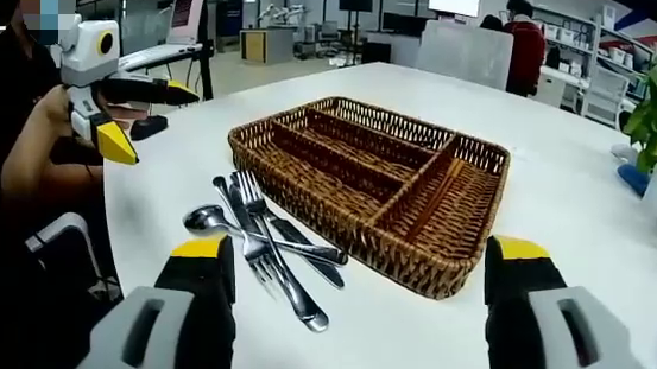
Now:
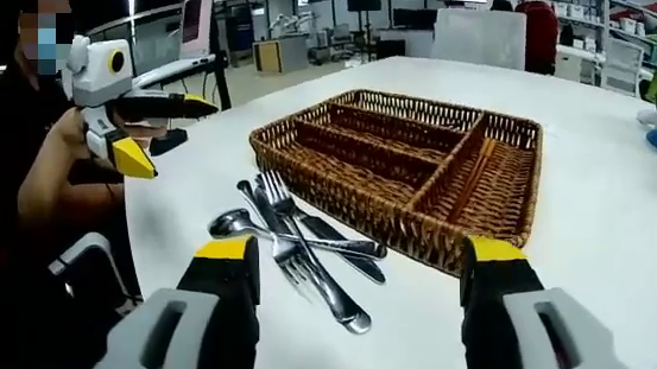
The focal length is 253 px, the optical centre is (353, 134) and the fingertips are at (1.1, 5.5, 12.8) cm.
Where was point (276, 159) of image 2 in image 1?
[251, 161]
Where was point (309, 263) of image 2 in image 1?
[276, 263]
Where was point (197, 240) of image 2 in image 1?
[173, 231]
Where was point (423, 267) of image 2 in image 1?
[379, 277]
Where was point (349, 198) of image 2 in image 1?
[317, 206]
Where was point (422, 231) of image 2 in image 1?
[380, 245]
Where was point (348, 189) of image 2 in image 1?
[317, 198]
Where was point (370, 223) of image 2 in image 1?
[334, 231]
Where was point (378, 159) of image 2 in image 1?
[348, 170]
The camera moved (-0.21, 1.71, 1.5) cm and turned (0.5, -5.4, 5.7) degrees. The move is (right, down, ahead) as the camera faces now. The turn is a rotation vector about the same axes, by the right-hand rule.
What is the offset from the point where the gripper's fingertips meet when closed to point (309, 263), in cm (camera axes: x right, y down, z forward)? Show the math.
Same point in image 1: (276, 263)
Lens distortion: too large to triangulate
Depth ≈ 19.9 cm
Right of the camera ≈ -3.9 cm
Down from the camera ≈ 11.4 cm
From the fingertips = (right, down, depth) - fingertips = (-3.9, 11.4, 19.9) - (1.1, 5.5, 12.8) = (-5.0, 5.9, 7.1) cm
Between the fingers? no
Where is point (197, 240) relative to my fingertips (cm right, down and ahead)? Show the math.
Same point in image 1: (173, 231)
Lens distortion: too large to triangulate
Depth ≈ 21.8 cm
Right of the camera ≈ -17.0 cm
Down from the camera ≈ 11.5 cm
From the fingertips = (right, down, depth) - fingertips = (-17.0, 11.5, 21.8) - (1.1, 5.5, 12.8) = (-18.1, 6.0, 9.0) cm
Between the fingers? no
